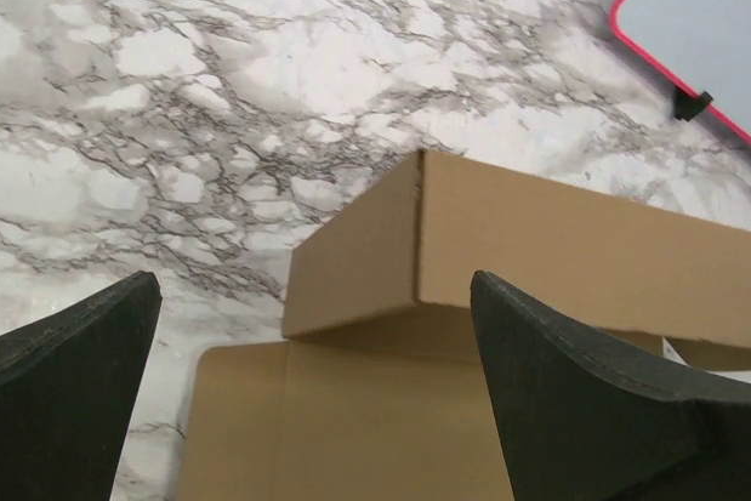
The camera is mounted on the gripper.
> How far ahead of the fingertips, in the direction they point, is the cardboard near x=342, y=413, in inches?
1.6 inches.
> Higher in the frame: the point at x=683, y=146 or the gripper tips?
The point at x=683, y=146.
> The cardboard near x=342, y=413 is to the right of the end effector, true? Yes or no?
Yes.
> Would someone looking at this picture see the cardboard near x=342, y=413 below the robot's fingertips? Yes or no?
Yes.
